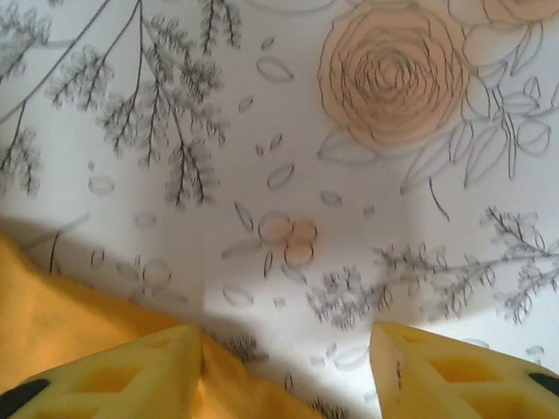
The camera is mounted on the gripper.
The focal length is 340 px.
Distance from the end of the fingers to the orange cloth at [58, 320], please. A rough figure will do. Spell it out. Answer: Six centimetres
